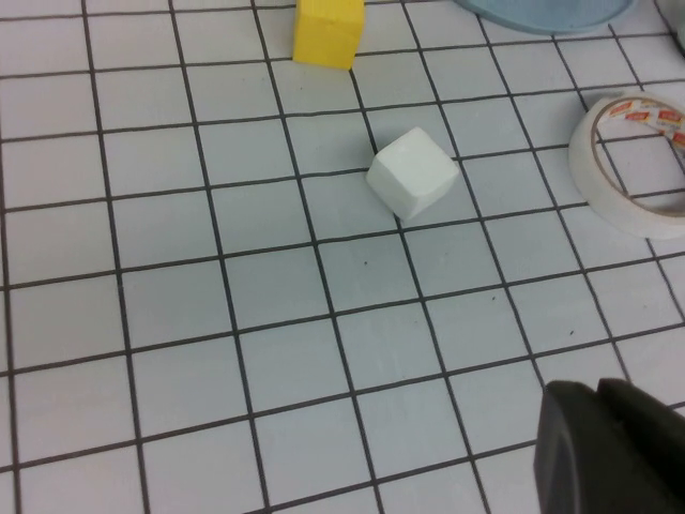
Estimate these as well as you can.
Operator: Report the depth value at the point at <577, 179>.
Robot: 41.6 centimetres
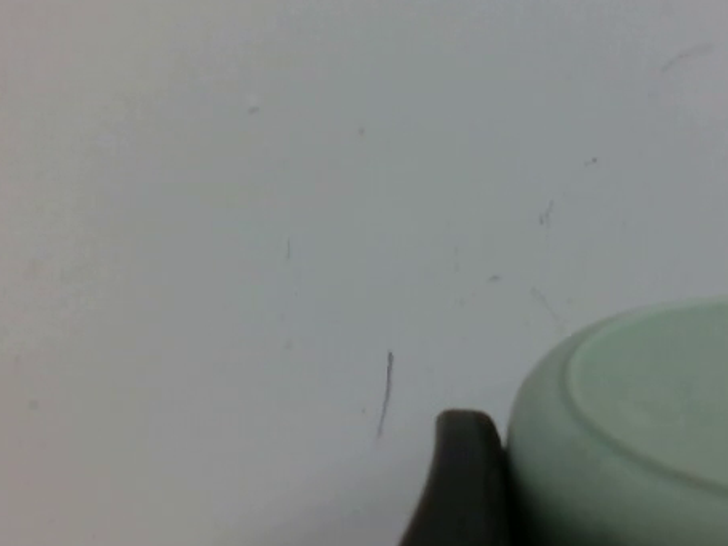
Operator: Report the depth value at the point at <61, 409>.
Robot: 23.4 centimetres
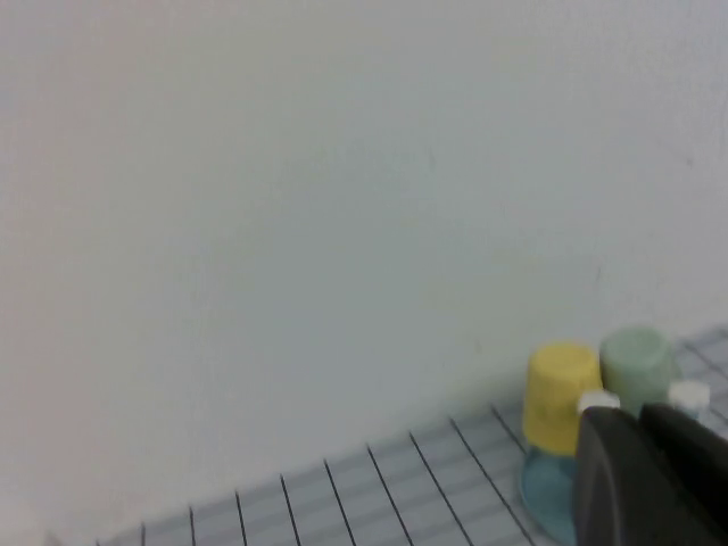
Operator: Report the depth value at the point at <76, 352>.
Robot: 64.3 centimetres
